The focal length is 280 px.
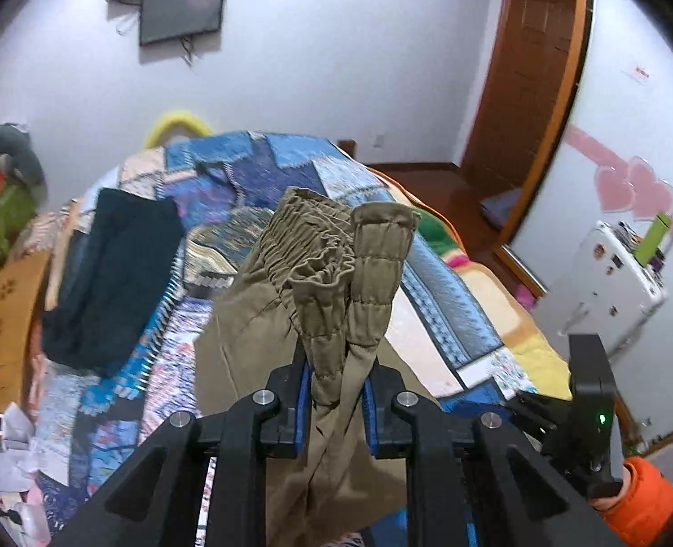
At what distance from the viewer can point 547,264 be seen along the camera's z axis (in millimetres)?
1055

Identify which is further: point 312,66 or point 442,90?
point 442,90

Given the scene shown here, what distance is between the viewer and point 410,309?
1.221 ft

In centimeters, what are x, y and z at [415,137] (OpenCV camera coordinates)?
(59.9, -102.6, 184.5)

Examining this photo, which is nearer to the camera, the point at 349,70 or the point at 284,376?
the point at 284,376

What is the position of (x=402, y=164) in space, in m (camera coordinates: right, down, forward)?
(0.505, -0.840, 1.973)

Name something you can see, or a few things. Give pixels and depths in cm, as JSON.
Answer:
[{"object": "dark garment", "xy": [110, 279], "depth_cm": 33.0}]

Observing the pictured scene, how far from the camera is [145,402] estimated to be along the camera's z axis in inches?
7.60

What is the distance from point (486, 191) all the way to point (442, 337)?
6.745 ft

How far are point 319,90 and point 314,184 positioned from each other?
1.098 metres

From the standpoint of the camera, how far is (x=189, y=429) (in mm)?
62

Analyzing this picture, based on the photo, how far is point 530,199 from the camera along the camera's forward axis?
1.057m

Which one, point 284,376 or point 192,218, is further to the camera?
point 192,218

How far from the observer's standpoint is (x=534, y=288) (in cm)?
113.0

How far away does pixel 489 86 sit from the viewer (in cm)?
151.5

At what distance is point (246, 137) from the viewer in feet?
2.300

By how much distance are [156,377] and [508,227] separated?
4.917ft

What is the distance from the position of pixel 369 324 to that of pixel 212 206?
0.549 metres
